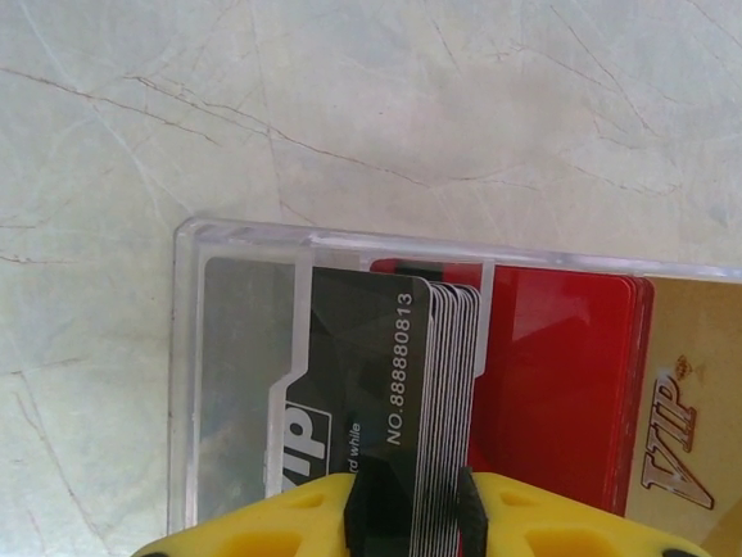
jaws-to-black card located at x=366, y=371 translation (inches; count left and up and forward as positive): (0, 1, 0)
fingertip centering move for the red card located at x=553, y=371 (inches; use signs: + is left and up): (-1, 1)
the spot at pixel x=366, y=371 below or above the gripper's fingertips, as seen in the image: above
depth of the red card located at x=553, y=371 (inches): 4
